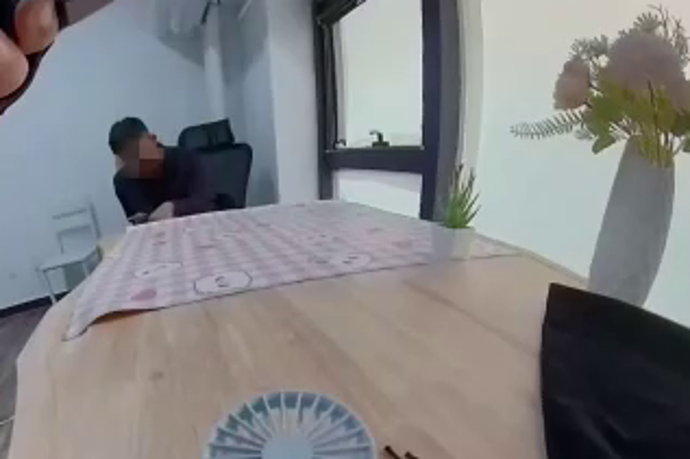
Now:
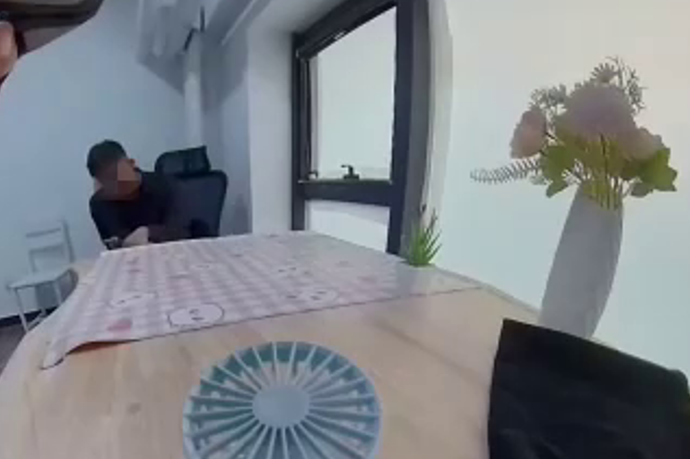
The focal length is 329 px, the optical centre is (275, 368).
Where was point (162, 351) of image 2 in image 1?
[187, 318]
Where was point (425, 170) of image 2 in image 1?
[458, 135]
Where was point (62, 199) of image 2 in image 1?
[86, 179]
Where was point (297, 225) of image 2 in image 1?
[325, 194]
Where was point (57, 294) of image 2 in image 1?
[85, 273]
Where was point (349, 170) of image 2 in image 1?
[378, 137]
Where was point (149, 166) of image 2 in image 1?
[171, 141]
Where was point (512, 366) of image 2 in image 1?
[562, 333]
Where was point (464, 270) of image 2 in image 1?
[503, 237]
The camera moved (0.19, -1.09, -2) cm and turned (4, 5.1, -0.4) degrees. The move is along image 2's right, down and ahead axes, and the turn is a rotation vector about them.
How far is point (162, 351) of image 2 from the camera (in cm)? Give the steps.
In image 1: (187, 318)
Lens distortion: small
Without the rotation = (187, 318) rotated by (-4, -5.1, 0.4) degrees = (156, 339)
Parallax in y = 339 - 351 = -12 px
Pixels from centre = 339 - 368 = -29 px
Depth = (focal length * move down - pixels from centre * move ahead) / parallax = (329 * (-1.09) - (-29) * (-2)) / (-12) = (-358.61 - 58) / (-12) = -416.61 / (-12) = 34.7 cm
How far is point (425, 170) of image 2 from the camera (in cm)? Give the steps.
In image 1: (458, 135)
Lens distortion: too large to triangulate
Depth ≈ 101.5 cm
